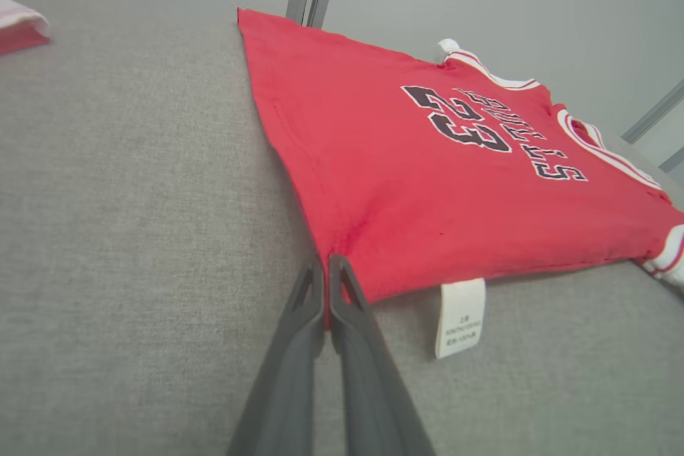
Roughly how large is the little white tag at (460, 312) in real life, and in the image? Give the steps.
True size ≈ 2.9 cm
Edge pixels: (457, 352), (464, 281)
Size in pixels = √((464 − 457)² + (352 − 281)²) = 71 px
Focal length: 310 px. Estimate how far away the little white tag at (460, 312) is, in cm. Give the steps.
Depth = focal length × true size / size in pixels = 310 × 2.9 / 71 = 12.7 cm
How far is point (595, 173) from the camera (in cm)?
28.1
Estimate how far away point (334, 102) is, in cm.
21.3
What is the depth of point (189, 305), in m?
0.114
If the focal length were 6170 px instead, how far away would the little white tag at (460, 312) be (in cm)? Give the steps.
Depth = focal length × true size / size in pixels = 6170 × 2.9 / 71 = 252.0 cm
